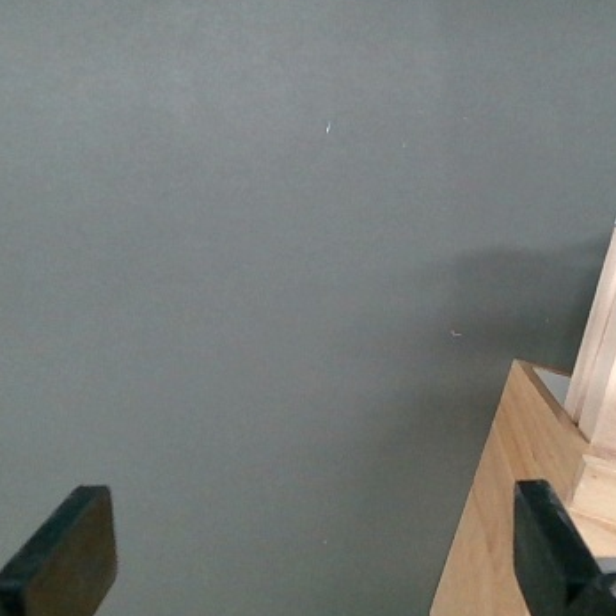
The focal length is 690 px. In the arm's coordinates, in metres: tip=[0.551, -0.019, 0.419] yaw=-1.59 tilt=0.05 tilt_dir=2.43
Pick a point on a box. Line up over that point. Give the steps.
Box: pixel (494, 545)
Where the gripper would land: (365, 277)
Offset right in the image ≈ 0.095 m
Offset up in the image ≈ -0.184 m
Image right, in the arm's axes = (cos(yaw), sin(yaw)) = (cos(-1.59), sin(-1.59)) = (-0.019, -1.000)
Image up, in the arm's axes = (-sin(yaw), cos(yaw)) = (1.000, -0.019)
Move = offset right × image right + offset up × image up = 0.095 × (-0.019, -1.000) + (-0.184) × (1.000, -0.019) = (-0.186, -0.092) m
Target = tip + move = (0.551, -0.019) + (-0.186, -0.092) = (0.365, -0.111) m
Distance to move = √((-0.186)² + (-0.092)²) = 0.208 m
Lined up to begin with (within 0.02 m)? 0.208 ≥ 0.02, so no
